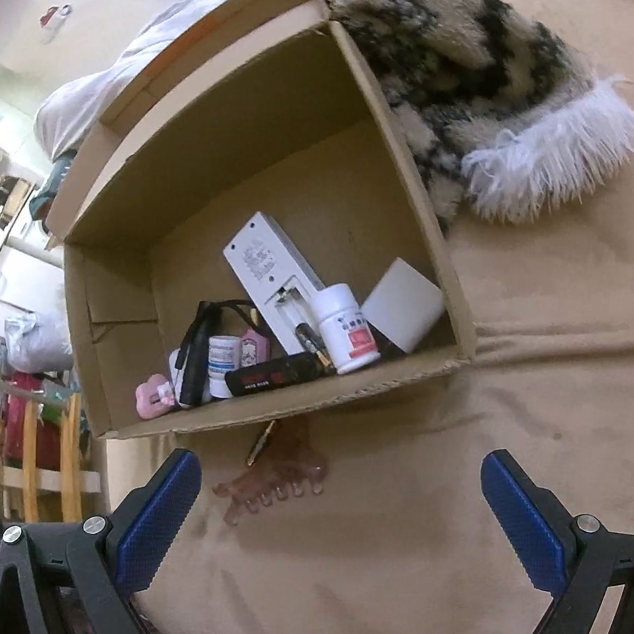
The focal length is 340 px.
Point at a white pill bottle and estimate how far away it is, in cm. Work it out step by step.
Pixel: (347, 336)
Opposite edges: (322, 337), (364, 318)
Span in pixels = sqrt((364 - 322)^2 + (337 - 318)^2) = 46 px
Actual span ≈ 2.6 cm
Distance from the camera = focal length * actual span / span in pixels = 340 * 2.6 / 46 = 19.2 cm
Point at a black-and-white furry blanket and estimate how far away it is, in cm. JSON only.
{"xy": [506, 121], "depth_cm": 17.0}
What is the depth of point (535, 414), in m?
0.164
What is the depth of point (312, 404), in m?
0.135
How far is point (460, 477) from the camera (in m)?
0.174
